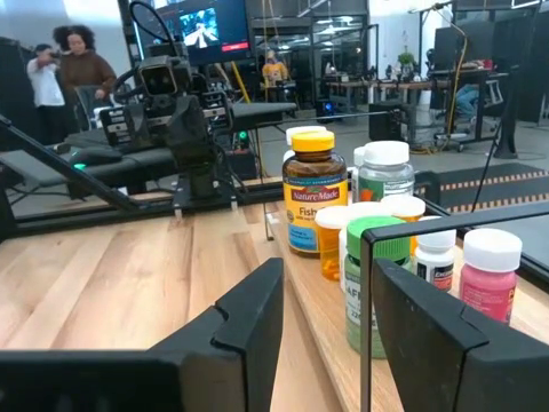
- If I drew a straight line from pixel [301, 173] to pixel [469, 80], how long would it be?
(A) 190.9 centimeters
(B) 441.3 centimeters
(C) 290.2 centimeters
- B
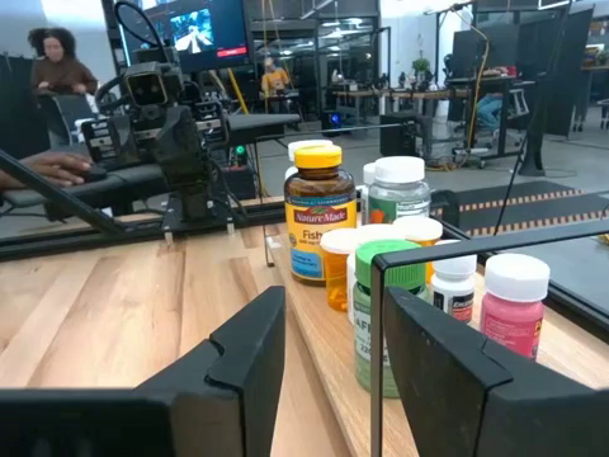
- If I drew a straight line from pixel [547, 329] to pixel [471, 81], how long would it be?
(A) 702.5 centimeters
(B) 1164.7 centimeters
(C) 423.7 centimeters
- C
